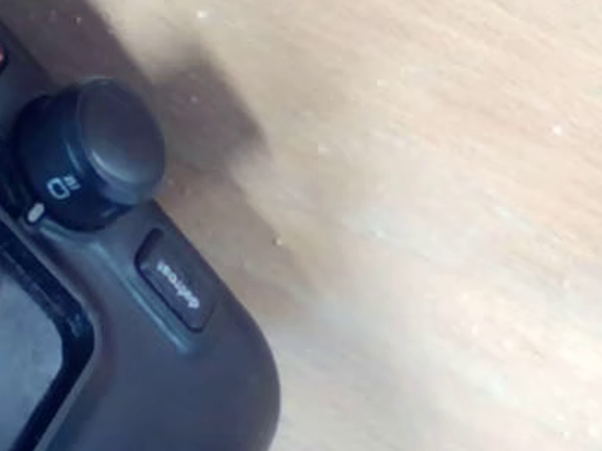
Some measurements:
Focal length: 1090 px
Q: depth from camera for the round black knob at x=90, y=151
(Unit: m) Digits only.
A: 0.275
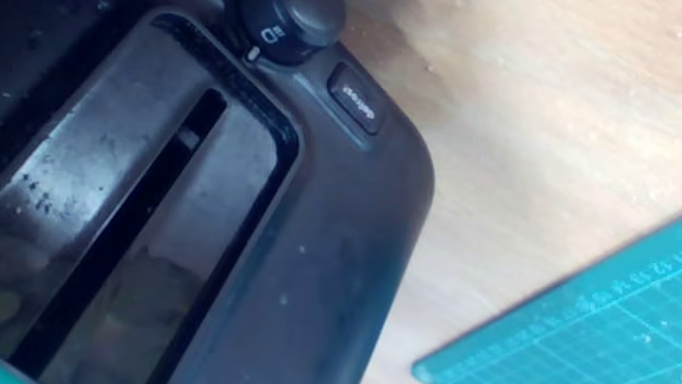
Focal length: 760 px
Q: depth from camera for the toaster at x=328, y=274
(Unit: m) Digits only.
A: 0.277
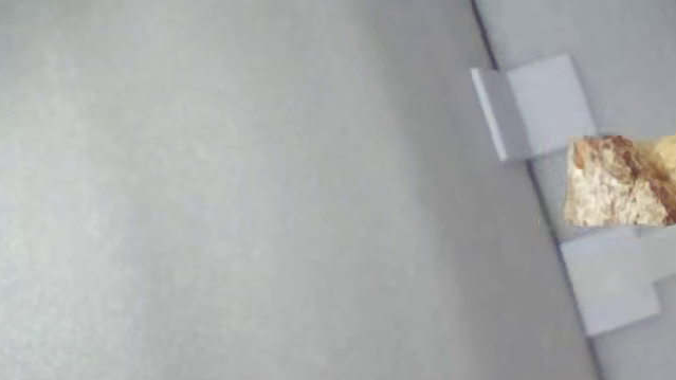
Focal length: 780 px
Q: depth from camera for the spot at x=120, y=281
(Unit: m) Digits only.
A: 0.373
